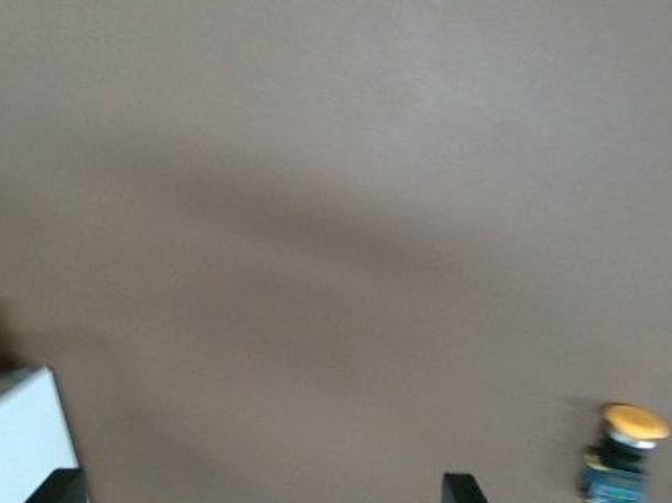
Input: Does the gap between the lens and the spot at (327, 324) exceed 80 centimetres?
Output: no
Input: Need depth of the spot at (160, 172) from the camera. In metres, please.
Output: 0.463 metres
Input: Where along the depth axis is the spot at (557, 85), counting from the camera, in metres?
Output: 0.433 metres
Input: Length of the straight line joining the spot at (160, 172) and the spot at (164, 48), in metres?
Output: 0.091 metres
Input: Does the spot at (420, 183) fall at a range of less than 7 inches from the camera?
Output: no
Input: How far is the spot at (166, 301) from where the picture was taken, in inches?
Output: 19.0 inches
